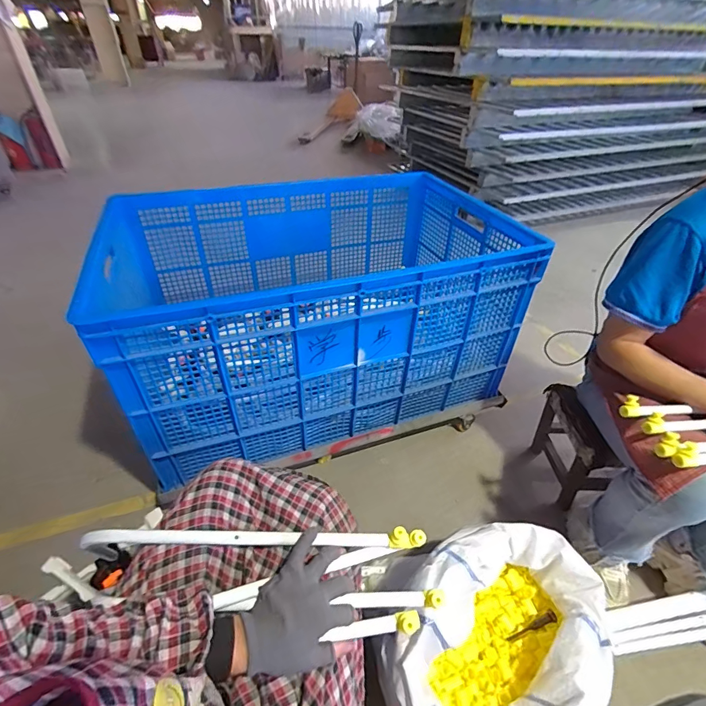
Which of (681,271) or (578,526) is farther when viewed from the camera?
(578,526)

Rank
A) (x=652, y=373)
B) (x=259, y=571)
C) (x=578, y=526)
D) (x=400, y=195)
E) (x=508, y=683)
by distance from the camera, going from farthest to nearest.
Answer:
(x=400, y=195) > (x=578, y=526) > (x=652, y=373) > (x=508, y=683) > (x=259, y=571)

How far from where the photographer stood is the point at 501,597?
76.4 cm

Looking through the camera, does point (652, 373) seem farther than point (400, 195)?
No

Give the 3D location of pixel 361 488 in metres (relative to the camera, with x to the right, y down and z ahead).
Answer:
(0.024, 0.369, 1.041)

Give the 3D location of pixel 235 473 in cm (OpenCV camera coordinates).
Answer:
(-17.7, 18.1, 57.5)

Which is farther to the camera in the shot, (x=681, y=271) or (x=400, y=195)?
(x=400, y=195)

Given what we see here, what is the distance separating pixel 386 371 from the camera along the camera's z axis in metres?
0.983

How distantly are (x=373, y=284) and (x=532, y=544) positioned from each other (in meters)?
0.601

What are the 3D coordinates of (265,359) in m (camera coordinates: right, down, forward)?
(-0.186, 0.013, 0.812)

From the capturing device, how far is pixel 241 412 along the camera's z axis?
0.885m

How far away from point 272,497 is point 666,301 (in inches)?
30.11

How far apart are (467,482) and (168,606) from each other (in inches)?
34.76

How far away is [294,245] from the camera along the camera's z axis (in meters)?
1.373

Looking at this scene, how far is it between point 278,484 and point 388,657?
1.167 ft

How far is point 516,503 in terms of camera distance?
1.051 metres

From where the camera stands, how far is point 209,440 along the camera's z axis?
35.54 inches

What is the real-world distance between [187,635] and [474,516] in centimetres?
82.3

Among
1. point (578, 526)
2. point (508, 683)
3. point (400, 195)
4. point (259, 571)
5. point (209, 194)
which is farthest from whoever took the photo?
point (400, 195)

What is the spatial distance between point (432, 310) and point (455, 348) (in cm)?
17.8

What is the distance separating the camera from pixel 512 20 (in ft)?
6.985

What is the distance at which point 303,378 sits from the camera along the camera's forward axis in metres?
0.885

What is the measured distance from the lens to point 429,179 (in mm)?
1402
